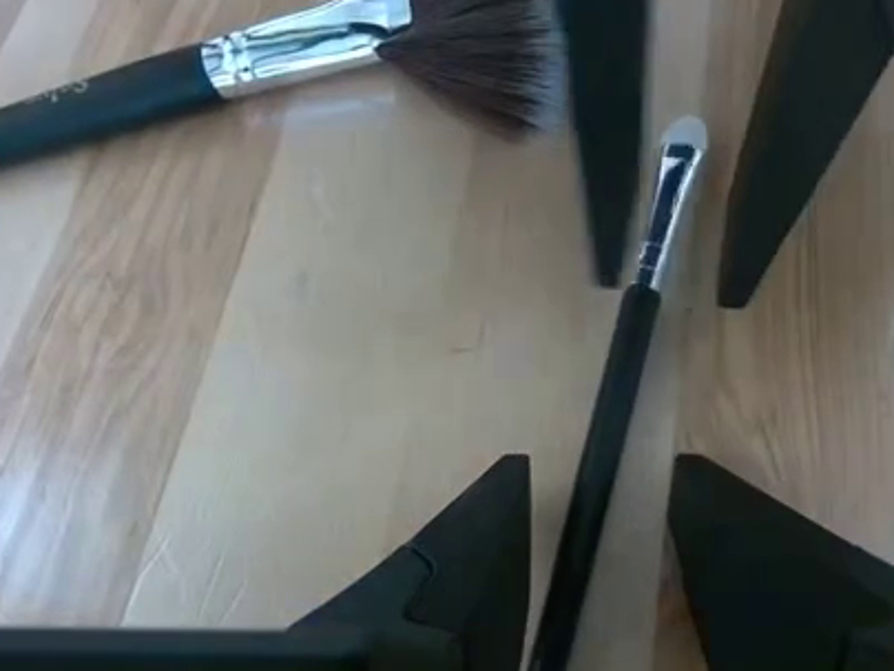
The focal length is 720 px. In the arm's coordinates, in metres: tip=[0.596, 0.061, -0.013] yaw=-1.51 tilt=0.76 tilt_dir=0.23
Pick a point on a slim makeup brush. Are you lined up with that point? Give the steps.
Slim makeup brush: at (605, 432)
Going straight down, the gripper lands at: (604, 475)
Error right in the image ≈ 0.001 m
Error up in the image ≈ 0.003 m
Image right, in the arm's axes = (cos(yaw), sin(yaw)) = (cos(-1.51), sin(-1.51)) = (0.061, -0.998)
Image up, in the arm's axes = (-sin(yaw), cos(yaw)) = (0.998, 0.061)
Move = error right · image right + error up · image up = 0.001 · (0.061, -0.998) + 0.003 · (0.998, 0.061) = (0.003, -0.001) m
Goal = tip + move = (0.596, 0.061) + (0.003, -0.001) = (0.599, 0.060) m
Length of the move = √(0.003² + (-0.001)²) = 0.003 m
Lined up (within 0.02 m)? 0.003 < 0.02, so yes
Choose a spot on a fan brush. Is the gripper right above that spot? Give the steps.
Fan brush: at (246, 65)
Going straight down, the gripper lands at: (604, 475)
Error right in the image ≈ -0.060 m
Error up in the image ≈ 0.071 m
Image right, in the arm's axes = (cos(yaw), sin(yaw)) = (cos(-1.51), sin(-1.51)) = (0.061, -0.998)
Image up, in the arm's axes = (-sin(yaw), cos(yaw)) = (0.998, 0.061)
Move = error right · image right + error up · image up = -0.060 · (0.061, -0.998) + 0.071 · (0.998, 0.061) = (0.067, 0.064) m
Goal = tip + move = (0.596, 0.061) + (0.067, 0.064) = (0.663, 0.125) m
Length of the move = √(0.067² + 0.064²) = 0.093 m
Lined up (within 0.02 m)? 0.093 ≥ 0.02, so no
